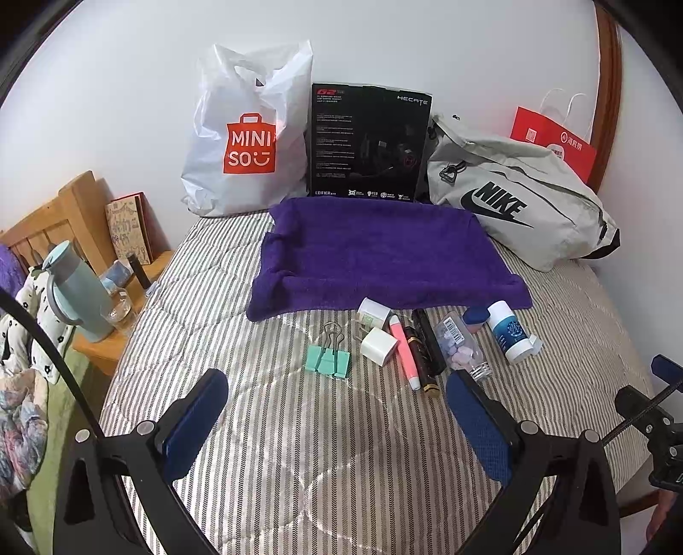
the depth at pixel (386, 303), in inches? Approximately 11.9in
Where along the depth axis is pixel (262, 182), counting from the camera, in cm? Approximately 39.4cm
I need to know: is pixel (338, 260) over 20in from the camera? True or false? False
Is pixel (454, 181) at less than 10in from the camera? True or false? False
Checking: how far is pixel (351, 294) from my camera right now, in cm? Approximately 29.4cm
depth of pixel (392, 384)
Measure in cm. Approximately 24.4cm
